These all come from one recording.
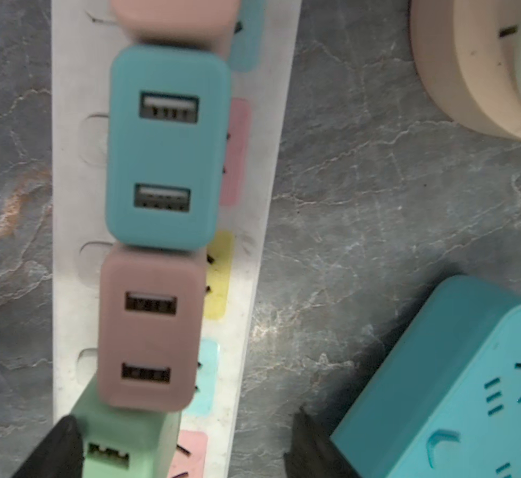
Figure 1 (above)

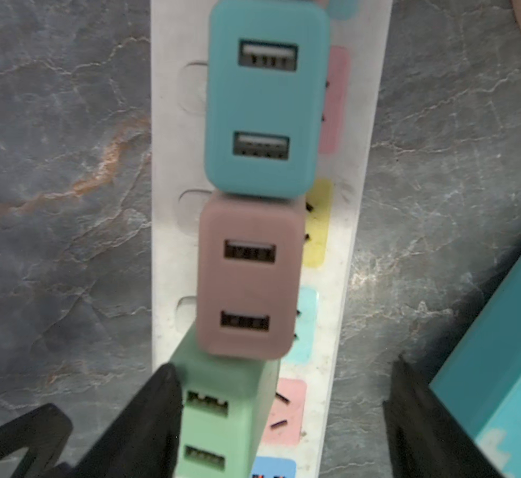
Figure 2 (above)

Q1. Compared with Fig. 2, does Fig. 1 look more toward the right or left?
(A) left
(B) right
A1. B

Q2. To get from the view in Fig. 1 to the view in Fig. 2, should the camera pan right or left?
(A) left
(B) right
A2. A

